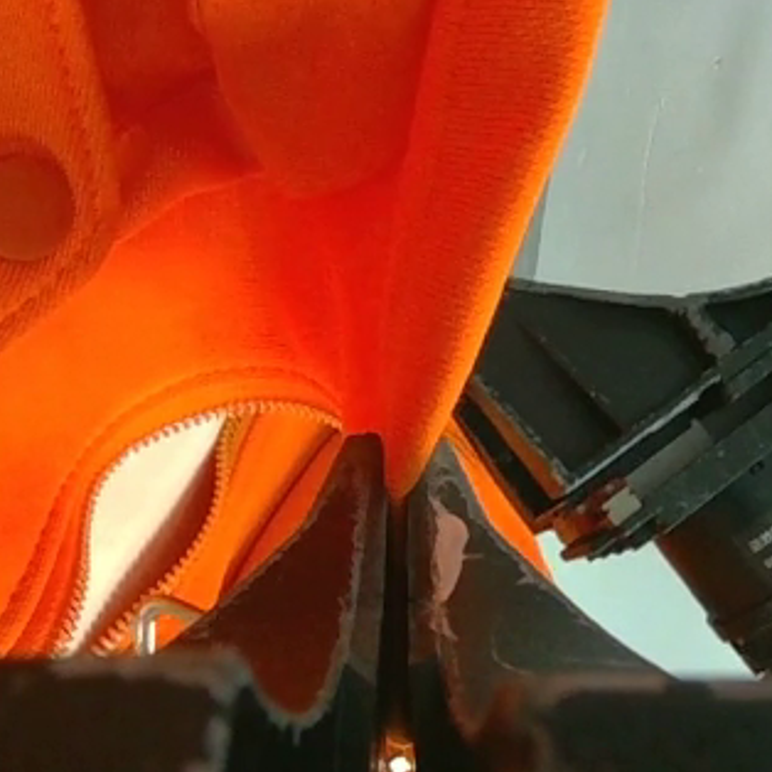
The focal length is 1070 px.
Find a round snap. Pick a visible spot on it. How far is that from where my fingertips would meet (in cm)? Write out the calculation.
Where the fingertips would meet: pixel (398, 451), depth ~ 14.9 cm
Round snap: pixel (23, 205), depth ~ 14.7 cm
Ahead = object depth - fingertip depth = 14.7 - 14.9 = -0.2 cm
Right of the fingertips ~ -5.2 cm
Down from the fingertips ~ -3.4 cm
Total distance = sqrt(ahead**2 + right**2 + down**2) = sqrt((-0.2)**2 + (-5.2)**2 + (-3.4)**2) = 6.2 cm
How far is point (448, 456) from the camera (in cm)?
12.8
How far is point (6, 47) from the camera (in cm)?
13.6
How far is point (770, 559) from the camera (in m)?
0.291
